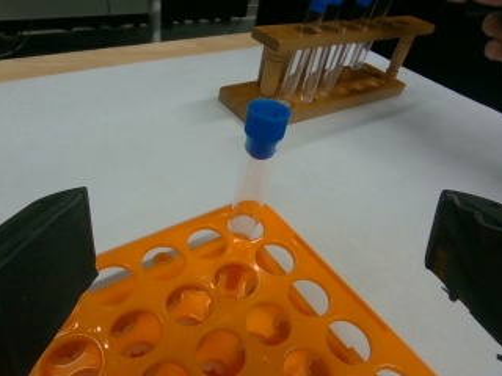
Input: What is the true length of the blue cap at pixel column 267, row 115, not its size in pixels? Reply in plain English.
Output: Measured along its longest side, the blue cap at pixel column 267, row 115 is about 0.023 m.
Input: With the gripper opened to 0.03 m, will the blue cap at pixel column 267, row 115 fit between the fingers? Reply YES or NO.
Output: YES
